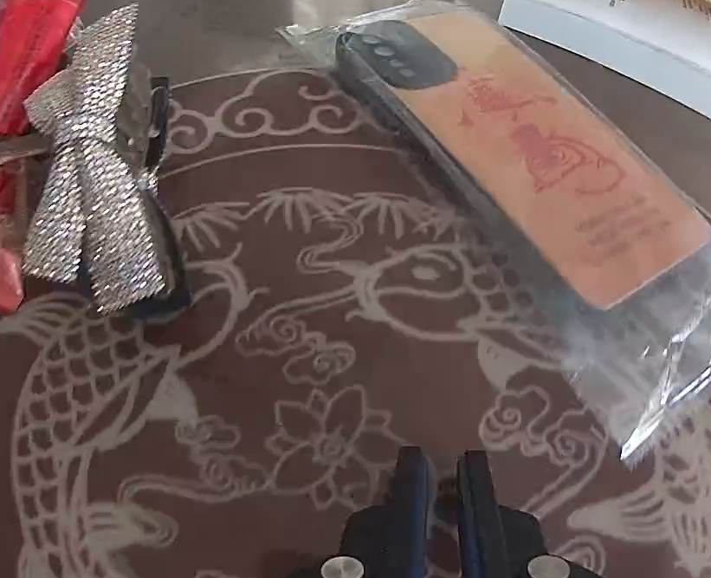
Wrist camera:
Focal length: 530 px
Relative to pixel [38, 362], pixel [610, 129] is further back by 0.05 m.
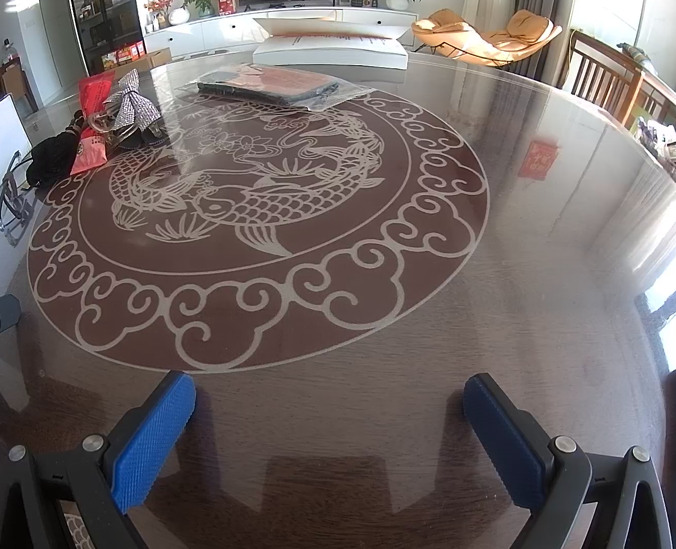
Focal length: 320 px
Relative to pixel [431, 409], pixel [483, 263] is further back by 0.04 m.
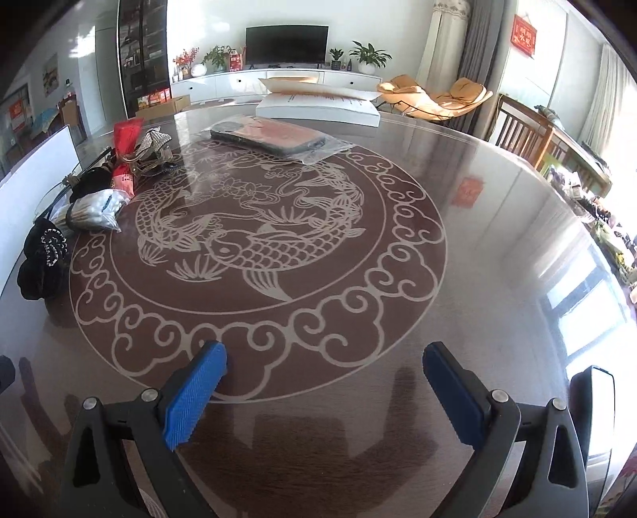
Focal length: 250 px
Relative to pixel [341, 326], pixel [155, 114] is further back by 1.72 m.
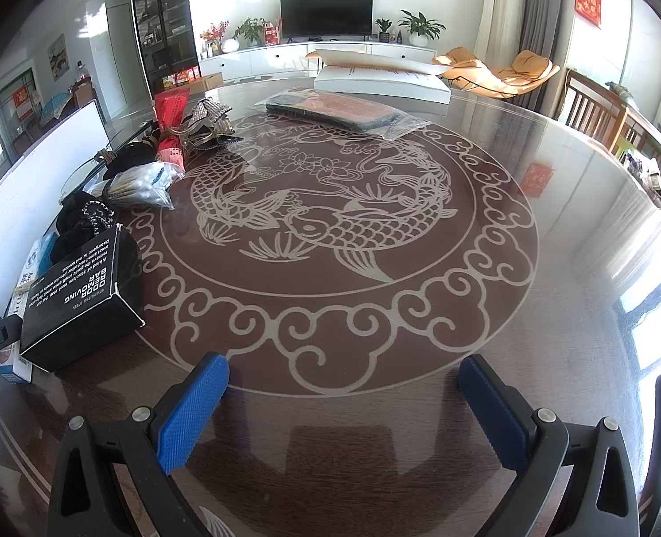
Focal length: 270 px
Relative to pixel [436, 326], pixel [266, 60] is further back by 2.00 m.
